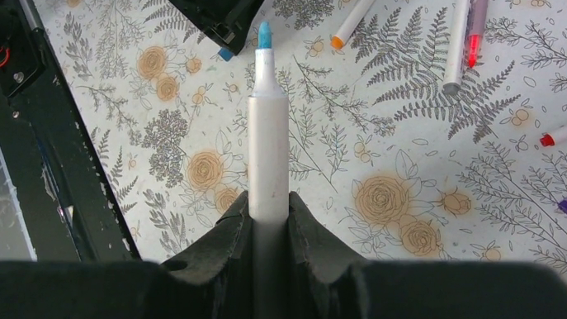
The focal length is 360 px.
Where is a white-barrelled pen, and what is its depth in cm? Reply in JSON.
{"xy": [268, 144], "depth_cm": 10.5}
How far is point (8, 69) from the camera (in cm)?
47.8
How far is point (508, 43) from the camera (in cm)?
28.3
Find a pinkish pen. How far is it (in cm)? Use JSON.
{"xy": [480, 2], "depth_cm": 28.6}
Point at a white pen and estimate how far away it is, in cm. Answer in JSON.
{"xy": [459, 27], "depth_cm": 28.8}
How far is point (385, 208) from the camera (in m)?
0.295
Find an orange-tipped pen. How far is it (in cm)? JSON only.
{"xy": [364, 2], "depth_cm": 32.2}
